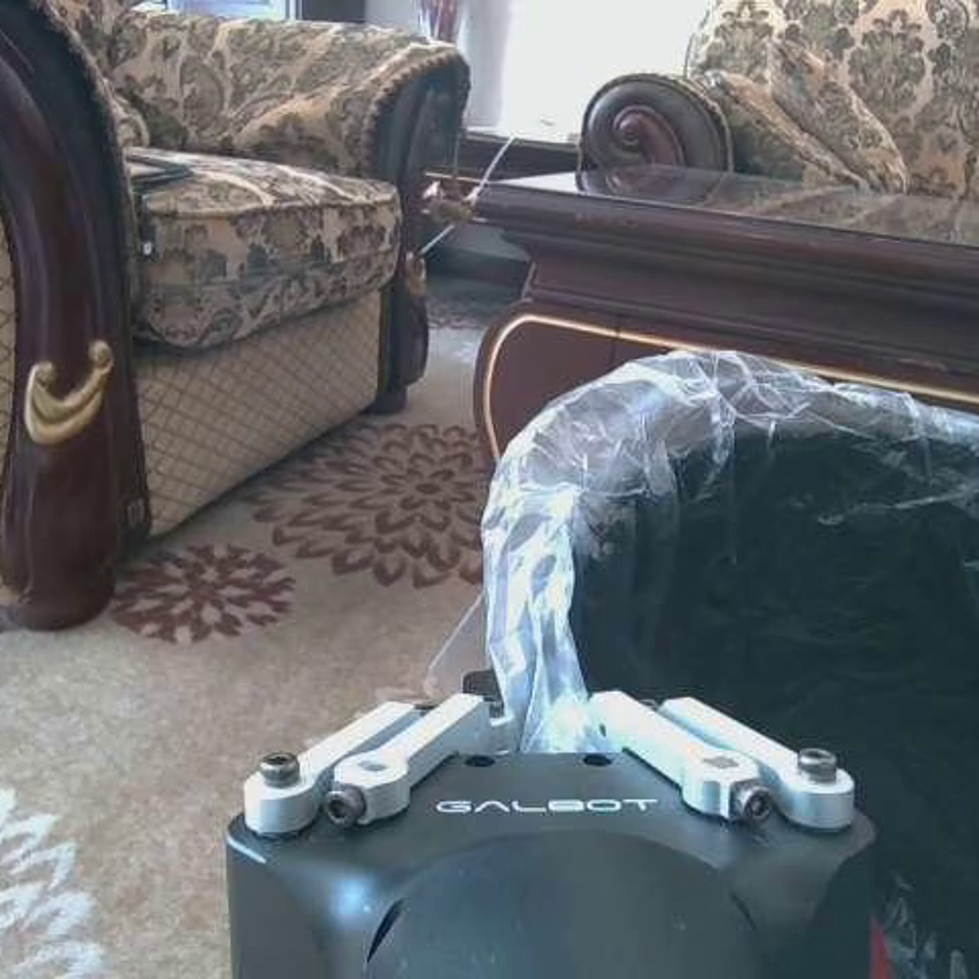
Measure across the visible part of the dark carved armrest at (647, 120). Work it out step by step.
Physical span ≈ 29.5 cm
Edge pixels: (587, 119), (725, 123)
Span in pixels = sqrt((725 - 587)^2 + (123 - 119)^2) = 138 px
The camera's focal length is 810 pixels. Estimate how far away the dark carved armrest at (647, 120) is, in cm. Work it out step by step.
Depth = focal length * physical span / span in pixels = 810 * 29.5 / 138 = 173.2 cm
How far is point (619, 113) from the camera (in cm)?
174.0
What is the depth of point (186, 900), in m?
0.625
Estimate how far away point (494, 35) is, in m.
2.622
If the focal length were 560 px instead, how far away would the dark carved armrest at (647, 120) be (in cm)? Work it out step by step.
Depth = focal length * physical span / span in pixels = 560 * 29.5 / 138 = 119.7 cm
